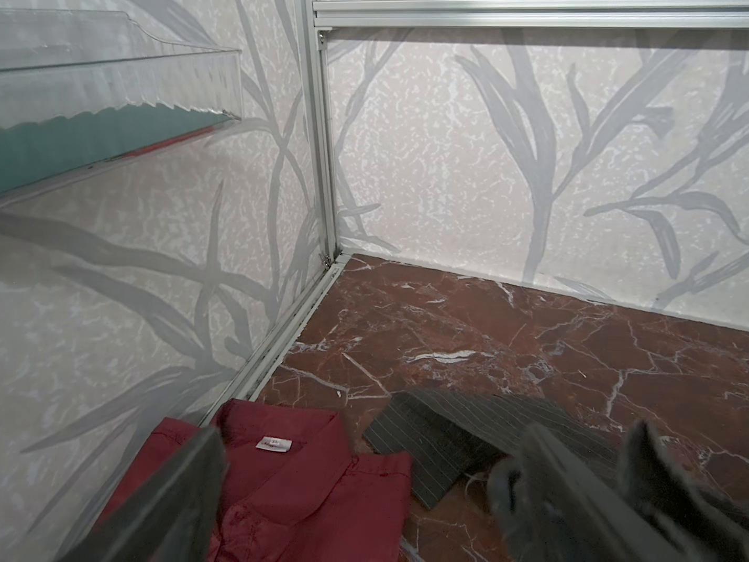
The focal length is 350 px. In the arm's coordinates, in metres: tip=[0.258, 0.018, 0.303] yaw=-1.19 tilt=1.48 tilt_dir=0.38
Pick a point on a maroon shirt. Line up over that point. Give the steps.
Maroon shirt: pixel (312, 504)
Where the gripper would land: below the picture
Error right in the picture ≈ -0.050 m
Error up in the picture ≈ 0.105 m
Picture right, in the arm's axes = (cos(yaw), sin(yaw)) = (cos(-1.19), sin(-1.19)) = (0.372, -0.928)
Picture up, in the arm's axes = (-sin(yaw), cos(yaw)) = (0.928, 0.372)
Move = error right × picture right + error up × picture up = -0.050 × (0.372, -0.928) + 0.105 × (0.928, 0.372) = (0.079, 0.085) m
Target = tip + move = (0.258, 0.018) + (0.079, 0.085) = (0.337, 0.103) m
Length of the move = √(0.079² + 0.085²) = 0.116 m
Already lined up (within 0.02 m)? 0.116 ≥ 0.02, so no
